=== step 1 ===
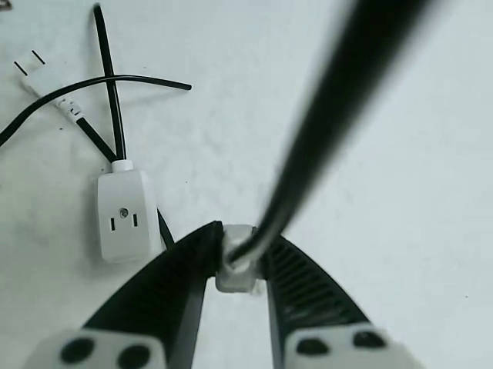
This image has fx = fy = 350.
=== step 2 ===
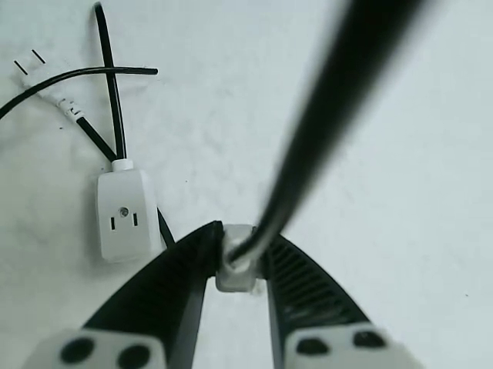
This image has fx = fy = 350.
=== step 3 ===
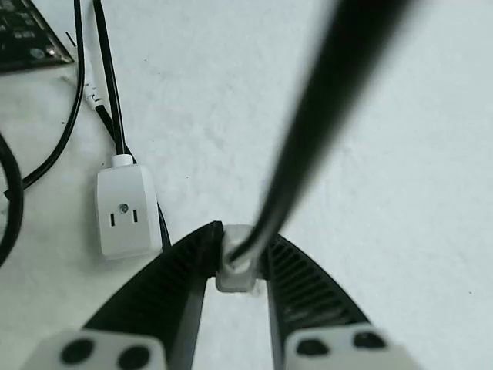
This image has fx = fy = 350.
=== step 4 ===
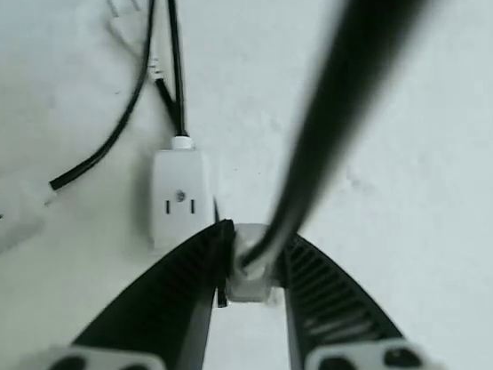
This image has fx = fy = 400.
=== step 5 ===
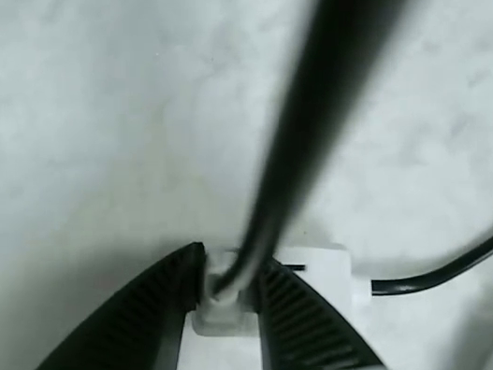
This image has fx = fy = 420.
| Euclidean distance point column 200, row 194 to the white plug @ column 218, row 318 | 4.2 centimetres. |
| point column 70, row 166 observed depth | 14.0 centimetres. |
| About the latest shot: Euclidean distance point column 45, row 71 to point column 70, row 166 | 3.5 centimetres. |
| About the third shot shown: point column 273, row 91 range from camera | 24.5 centimetres. |
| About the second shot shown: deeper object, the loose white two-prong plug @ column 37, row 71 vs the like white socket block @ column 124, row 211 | The loose white two-prong plug. |
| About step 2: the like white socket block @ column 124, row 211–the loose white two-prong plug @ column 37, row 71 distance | 11.4 centimetres. |
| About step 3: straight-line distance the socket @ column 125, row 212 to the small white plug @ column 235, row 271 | 9.2 centimetres. |
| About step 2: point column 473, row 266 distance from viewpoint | 23.1 centimetres. |
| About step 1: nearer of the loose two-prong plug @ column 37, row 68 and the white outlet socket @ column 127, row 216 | The white outlet socket. |
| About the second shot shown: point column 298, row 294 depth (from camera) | 9.5 centimetres. |
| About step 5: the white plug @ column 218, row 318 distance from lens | 12.1 centimetres. |
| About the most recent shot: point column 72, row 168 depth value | 14.0 centimetres. |
